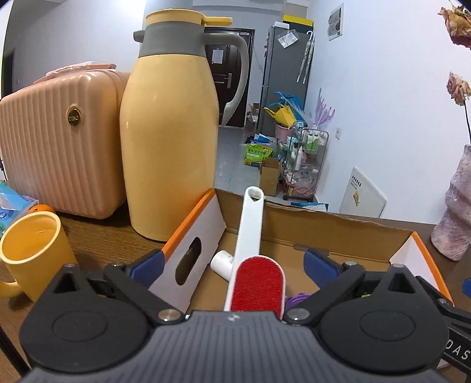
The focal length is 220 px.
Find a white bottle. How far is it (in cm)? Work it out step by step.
Position in the image: (222, 262)
Edges: (217, 274), (231, 254)
Apparent size = √((231 − 217)² + (274 − 254)²) = 24 px
Physical size ≈ 3.0 cm
Distance from the camera = focal length × physical size / apparent size = 220 × 3.0 / 24 = 27.5 cm
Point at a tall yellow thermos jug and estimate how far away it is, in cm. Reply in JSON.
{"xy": [169, 133], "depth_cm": 24.5}
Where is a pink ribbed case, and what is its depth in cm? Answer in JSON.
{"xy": [58, 147], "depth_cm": 24.5}
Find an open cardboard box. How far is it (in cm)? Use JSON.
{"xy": [338, 233], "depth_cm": 29.9}
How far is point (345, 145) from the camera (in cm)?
144.3
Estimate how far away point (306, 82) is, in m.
2.44
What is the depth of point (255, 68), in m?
3.83
